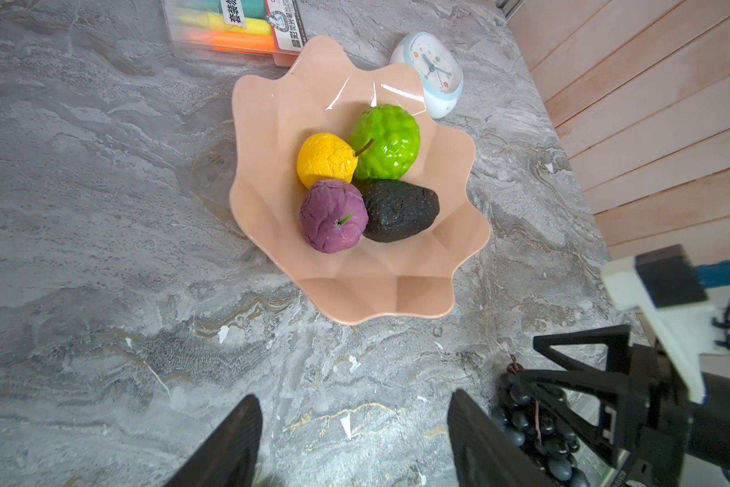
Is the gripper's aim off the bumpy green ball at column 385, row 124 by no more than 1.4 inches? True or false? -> false
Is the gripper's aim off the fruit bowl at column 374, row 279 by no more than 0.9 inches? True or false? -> false
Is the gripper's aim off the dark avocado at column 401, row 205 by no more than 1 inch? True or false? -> false
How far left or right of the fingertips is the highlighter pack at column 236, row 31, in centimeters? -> Just about 11.4 centimeters to the left.
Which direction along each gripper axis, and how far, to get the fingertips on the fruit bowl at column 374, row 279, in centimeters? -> In the gripper's frame, the offset from the fingertips to the fruit bowl at column 374, row 279 is 2.1 centimeters to the right, 5.0 centimeters down and 15.6 centimeters forward.
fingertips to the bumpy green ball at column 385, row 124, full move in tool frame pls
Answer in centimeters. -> Shift 3.0 centimeters to the right, 7.3 centimeters up and 20.0 centimeters forward.
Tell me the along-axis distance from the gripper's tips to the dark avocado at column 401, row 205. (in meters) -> 0.179 meters along the approach axis.
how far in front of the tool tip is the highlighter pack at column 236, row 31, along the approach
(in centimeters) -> Still 27.6 centimeters.
